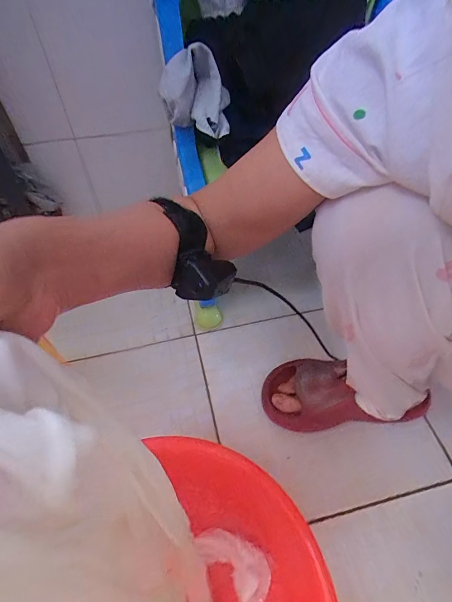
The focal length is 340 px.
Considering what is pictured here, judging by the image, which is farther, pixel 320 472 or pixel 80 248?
pixel 320 472

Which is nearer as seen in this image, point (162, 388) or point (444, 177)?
point (444, 177)

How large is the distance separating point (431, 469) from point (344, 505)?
141 mm

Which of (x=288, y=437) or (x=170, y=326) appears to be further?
(x=170, y=326)

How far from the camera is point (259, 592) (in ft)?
1.30

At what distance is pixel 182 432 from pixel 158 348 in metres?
0.16

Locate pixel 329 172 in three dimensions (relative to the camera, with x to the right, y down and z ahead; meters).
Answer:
(0.067, -0.084, 0.223)

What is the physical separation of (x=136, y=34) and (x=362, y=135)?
1.511ft

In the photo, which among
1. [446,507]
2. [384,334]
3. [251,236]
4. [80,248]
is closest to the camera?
[80,248]

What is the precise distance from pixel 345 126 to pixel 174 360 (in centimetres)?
48.1

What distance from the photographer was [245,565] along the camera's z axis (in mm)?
402

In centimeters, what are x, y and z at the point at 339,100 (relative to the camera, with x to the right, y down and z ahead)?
(6.7, -11.9, 20.3)

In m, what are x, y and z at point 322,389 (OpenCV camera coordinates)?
(0.138, 0.127, 0.493)

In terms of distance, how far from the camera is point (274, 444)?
20.77 inches

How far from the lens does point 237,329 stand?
25.15 inches

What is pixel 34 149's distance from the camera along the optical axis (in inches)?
24.32

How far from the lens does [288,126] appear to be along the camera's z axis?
0.24 meters

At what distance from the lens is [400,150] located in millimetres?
185

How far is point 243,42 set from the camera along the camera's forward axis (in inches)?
17.65

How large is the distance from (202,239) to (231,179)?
0.06 m

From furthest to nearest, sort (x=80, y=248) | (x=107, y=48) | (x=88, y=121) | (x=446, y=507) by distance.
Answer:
(x=88, y=121)
(x=446, y=507)
(x=107, y=48)
(x=80, y=248)

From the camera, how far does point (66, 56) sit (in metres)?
0.39

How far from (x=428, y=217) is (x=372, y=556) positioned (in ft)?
1.47
